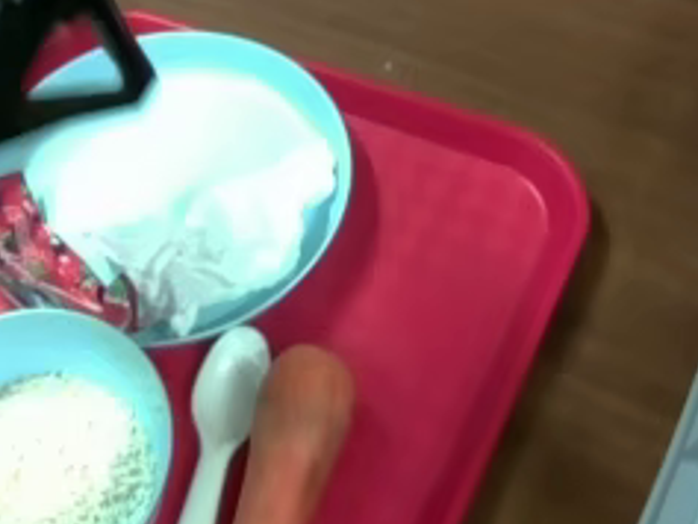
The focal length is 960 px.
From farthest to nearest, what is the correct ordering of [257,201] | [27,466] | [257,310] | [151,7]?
[151,7], [257,201], [257,310], [27,466]

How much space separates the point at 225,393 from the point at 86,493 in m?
0.070

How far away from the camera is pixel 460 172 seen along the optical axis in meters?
0.470

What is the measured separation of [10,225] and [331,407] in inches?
6.84

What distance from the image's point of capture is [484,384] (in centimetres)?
41.3

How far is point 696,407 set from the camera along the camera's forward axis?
0.364m

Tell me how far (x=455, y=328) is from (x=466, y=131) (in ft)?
0.329

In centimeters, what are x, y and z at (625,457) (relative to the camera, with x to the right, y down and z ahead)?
(10.6, 7.7, 40.0)

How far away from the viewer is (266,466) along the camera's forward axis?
1.197 feet

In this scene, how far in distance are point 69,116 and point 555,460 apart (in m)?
0.235

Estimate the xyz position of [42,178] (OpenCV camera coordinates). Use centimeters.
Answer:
(-15.5, -4.2, 46.5)

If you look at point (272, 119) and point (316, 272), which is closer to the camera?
point (316, 272)

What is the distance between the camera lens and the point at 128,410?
1.278ft

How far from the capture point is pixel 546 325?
0.414m

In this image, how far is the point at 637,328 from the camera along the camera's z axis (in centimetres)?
42.9

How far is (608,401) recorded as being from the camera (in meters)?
0.413

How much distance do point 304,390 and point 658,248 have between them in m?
0.178

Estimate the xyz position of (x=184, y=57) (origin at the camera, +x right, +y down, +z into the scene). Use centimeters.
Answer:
(-8.7, -10.7, 49.3)

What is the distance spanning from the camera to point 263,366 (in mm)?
411

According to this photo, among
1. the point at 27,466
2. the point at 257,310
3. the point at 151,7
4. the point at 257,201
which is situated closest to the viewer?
the point at 27,466

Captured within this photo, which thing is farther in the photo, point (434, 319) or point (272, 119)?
point (272, 119)

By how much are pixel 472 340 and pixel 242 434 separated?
107 millimetres

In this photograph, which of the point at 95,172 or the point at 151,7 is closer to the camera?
the point at 95,172
